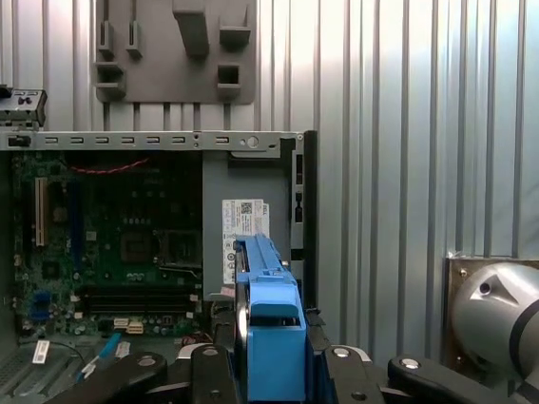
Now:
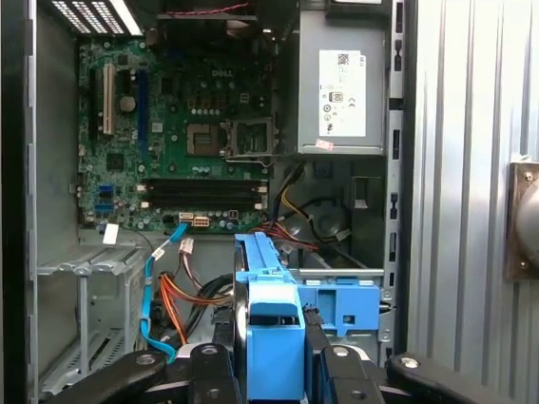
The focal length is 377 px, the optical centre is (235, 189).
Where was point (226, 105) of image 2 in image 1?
[157, 214]
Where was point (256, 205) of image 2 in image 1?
[187, 314]
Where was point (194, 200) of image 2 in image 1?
[129, 306]
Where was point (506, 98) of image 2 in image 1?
[440, 194]
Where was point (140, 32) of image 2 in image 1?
hidden
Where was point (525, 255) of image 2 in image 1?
[461, 349]
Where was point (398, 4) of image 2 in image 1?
[298, 156]
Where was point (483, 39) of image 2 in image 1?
[416, 136]
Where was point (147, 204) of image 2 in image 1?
[81, 314]
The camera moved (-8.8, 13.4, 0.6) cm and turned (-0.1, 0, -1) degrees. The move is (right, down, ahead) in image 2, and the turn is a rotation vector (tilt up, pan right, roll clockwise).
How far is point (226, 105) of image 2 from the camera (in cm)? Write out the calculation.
Same point in image 1: (157, 214)
Lens distortion: small
Corrected for the turn = (157, 214) rotated by (0.1, 0, 1) degrees = (157, 212)
Shift in y = 212 - 105 = 107 px
Pixels from centre = 212 - 189 = 23 px
Depth = (focal length × move down - pixels from centre × move ahead) / shift = (377 × 13.4 - 23 × 0.6) / 107 = (5051.8 - 13.8) / 107 = 5038 / 107 = 47.1 cm
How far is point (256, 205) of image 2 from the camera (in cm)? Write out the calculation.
Same point in image 1: (187, 314)
Lens distortion: small
Corrected for the turn = (187, 314) rotated by (0.1, 0, 1) degrees = (185, 312)
Shift in y = 312 - 205 = 107 px
Pixels from centre = 312 - 189 = 123 px
Depth = (focal length × move down - pixels from centre × move ahead) / shift = (377 × 13.4 - 123 × 0.6) / 107 = (5051.8 - 73.8) / 107 = 4978 / 107 = 46.5 cm
